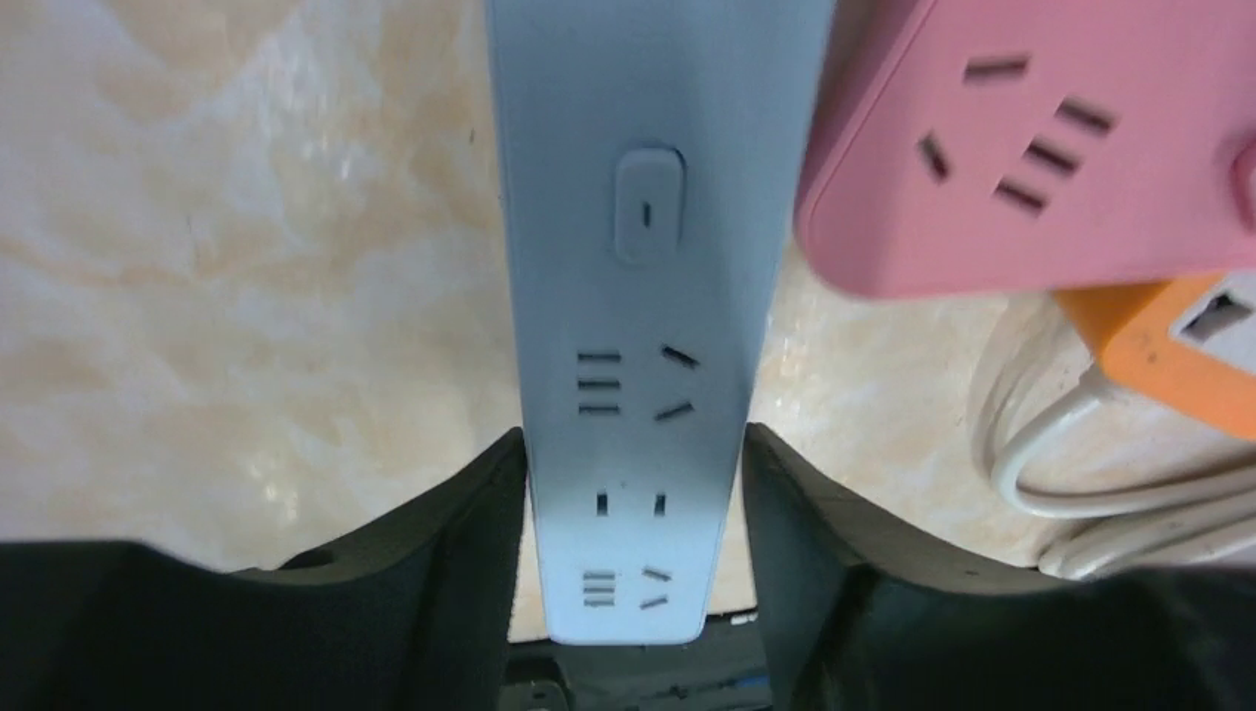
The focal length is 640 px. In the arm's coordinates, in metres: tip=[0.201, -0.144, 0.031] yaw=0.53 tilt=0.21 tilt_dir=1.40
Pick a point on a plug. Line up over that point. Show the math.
Plug: pixel (1166, 332)
Going straight down, the gripper lands at: (638, 438)
Error right in the image ~ 0.109 m
Error up in the image ~ 0.030 m
Image right, in the arm's axes = (cos(yaw), sin(yaw)) = (cos(0.53), sin(0.53)) = (0.863, 0.506)
Image up, in the arm's axes = (-sin(yaw), cos(yaw)) = (-0.506, 0.863)
Move = error right * image right + error up * image up = 0.109 * (0.863, 0.506) + 0.030 * (-0.506, 0.863) = (0.079, 0.081) m
Target = tip + move = (0.201, -0.144) + (0.079, 0.081) = (0.280, -0.063) m
Length of the move = sqrt(0.079**2 + 0.081**2) = 0.113 m
Already lined up (within 0.02 m)? 0.113 >= 0.02, so no
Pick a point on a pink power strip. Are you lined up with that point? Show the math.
Pink power strip: pixel (1031, 156)
Going straight down, the gripper lands at: (638, 438)
Error right in the image ~ 0.055 m
Error up in the image ~ 0.073 m
Image right, in the arm's axes = (cos(yaw), sin(yaw)) = (cos(0.53), sin(0.53)) = (0.863, 0.506)
Image up, in the arm's axes = (-sin(yaw), cos(yaw)) = (-0.506, 0.863)
Move = error right * image right + error up * image up = 0.055 * (0.863, 0.506) + 0.073 * (-0.506, 0.863) = (0.011, 0.091) m
Target = tip + move = (0.201, -0.144) + (0.011, 0.091) = (0.212, -0.053) m
Length of the move = sqrt(0.011**2 + 0.091**2) = 0.092 m
Lined up (within 0.02 m)? 0.092 >= 0.02, so no
